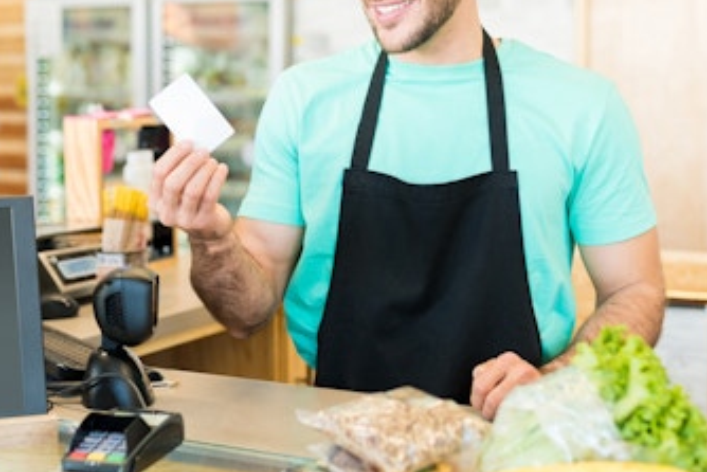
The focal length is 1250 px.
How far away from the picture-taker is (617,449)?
1236 mm

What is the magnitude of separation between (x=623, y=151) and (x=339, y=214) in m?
0.53

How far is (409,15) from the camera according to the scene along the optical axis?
224 cm

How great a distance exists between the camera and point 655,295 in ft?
7.34

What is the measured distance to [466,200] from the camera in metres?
2.21

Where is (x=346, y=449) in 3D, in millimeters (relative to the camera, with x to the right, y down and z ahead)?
(-9, 239, 1410)

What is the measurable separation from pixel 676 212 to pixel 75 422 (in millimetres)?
3741

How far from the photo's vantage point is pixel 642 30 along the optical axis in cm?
500

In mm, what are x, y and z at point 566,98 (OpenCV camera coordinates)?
(388, -251, 2284)

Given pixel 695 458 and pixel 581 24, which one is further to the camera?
pixel 581 24

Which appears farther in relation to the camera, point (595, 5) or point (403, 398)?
point (595, 5)

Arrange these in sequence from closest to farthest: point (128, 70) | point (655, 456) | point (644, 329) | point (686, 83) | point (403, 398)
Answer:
point (655, 456)
point (403, 398)
point (644, 329)
point (686, 83)
point (128, 70)

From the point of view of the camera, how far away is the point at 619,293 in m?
2.26

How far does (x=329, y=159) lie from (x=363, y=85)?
0.16 meters

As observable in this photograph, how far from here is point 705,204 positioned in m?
4.96

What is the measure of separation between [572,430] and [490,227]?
3.18 feet

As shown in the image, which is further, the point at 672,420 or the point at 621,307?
the point at 621,307

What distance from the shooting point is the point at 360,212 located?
225 centimetres

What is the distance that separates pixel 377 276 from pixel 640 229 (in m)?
0.48

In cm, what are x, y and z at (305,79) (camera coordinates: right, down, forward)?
(-9, -30, 238)

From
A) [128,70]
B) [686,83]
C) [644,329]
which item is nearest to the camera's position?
[644,329]

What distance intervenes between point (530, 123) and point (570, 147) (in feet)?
0.27

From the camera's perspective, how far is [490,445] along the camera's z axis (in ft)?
4.33
